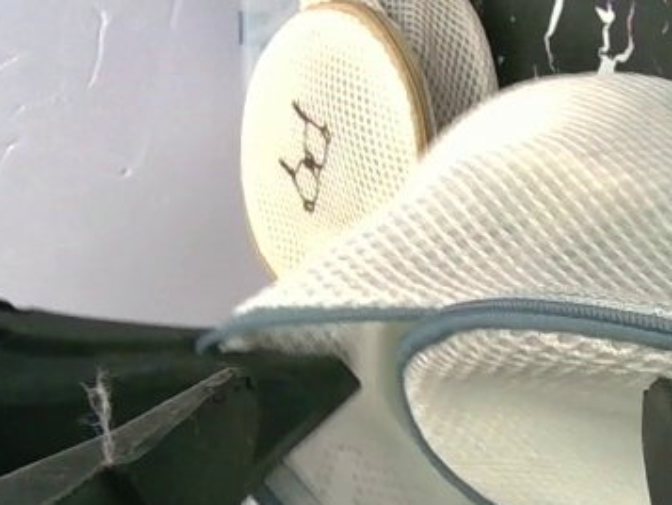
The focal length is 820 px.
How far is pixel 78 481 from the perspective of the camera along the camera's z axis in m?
0.10

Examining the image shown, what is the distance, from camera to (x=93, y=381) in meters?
0.18

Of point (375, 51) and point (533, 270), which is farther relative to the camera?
point (375, 51)

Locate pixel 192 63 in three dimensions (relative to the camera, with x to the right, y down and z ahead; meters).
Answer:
(-0.110, -0.151, 0.695)

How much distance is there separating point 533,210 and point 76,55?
0.55 metres

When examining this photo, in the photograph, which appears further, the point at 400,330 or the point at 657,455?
the point at 400,330

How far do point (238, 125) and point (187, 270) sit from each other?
0.13m

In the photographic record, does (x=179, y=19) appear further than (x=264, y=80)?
Yes

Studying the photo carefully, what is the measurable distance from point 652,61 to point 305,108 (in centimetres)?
17.3

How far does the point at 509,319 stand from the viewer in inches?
6.27

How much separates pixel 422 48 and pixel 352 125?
0.06 m

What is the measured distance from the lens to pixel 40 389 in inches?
7.09

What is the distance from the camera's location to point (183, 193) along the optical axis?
0.71m

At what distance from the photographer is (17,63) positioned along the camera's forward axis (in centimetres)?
64.7

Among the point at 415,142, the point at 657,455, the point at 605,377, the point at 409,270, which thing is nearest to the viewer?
the point at 657,455

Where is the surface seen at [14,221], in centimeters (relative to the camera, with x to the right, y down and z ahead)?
(-23.5, -2.2, 66.3)

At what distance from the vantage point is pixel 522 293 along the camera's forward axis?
16.5 centimetres

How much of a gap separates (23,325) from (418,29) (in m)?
0.28

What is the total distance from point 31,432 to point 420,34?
29.6 cm

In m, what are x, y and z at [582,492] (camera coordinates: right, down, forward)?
(0.058, 0.057, 0.183)

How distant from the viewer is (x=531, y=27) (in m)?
0.42

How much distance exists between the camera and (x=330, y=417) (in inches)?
8.09

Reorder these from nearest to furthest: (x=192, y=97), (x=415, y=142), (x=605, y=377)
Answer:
1. (x=605, y=377)
2. (x=415, y=142)
3. (x=192, y=97)
